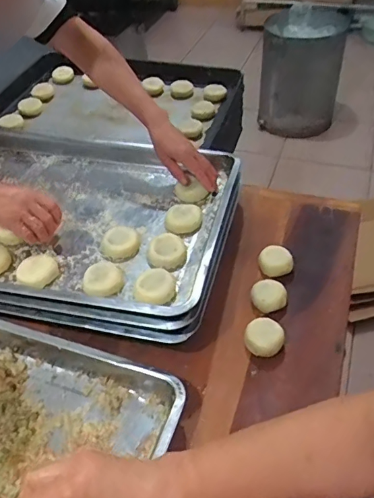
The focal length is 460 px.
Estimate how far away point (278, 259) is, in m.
0.731
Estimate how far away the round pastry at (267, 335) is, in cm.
64.5
